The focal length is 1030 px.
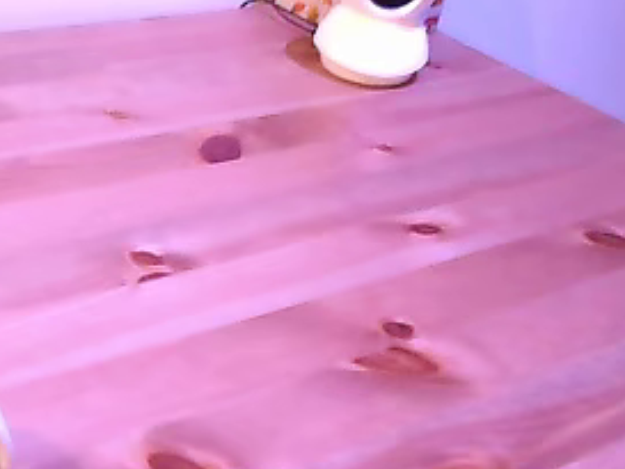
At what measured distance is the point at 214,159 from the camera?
2.032ft

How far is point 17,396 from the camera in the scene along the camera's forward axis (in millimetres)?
406

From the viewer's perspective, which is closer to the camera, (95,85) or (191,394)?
(191,394)

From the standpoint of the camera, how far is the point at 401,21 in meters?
0.75

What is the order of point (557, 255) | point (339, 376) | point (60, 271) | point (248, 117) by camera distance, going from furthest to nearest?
point (248, 117) → point (557, 255) → point (60, 271) → point (339, 376)

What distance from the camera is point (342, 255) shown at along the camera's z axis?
54.9cm

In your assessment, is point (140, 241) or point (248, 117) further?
point (248, 117)

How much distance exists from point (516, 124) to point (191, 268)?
0.32 meters

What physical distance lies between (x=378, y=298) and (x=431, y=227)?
0.09 metres

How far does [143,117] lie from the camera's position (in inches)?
25.68

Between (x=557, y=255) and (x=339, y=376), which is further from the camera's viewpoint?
(x=557, y=255)

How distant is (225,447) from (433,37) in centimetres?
54.3

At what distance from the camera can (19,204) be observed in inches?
21.02

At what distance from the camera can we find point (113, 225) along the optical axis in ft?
1.75

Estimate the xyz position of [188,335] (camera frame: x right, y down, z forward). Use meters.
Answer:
(-0.056, 0.046, 0.463)

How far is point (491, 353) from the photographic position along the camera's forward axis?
49.6 centimetres

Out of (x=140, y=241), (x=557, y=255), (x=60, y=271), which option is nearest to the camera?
(x=60, y=271)

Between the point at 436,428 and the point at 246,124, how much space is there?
0.951ft

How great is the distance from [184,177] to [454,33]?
510 millimetres

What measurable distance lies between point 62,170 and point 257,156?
12.2 cm

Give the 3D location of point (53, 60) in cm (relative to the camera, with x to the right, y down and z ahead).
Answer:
(-17.8, -12.0, 70.3)

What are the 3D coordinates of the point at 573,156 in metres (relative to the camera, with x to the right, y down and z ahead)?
(0.168, -0.050, 0.706)

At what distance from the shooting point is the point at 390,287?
1.740ft
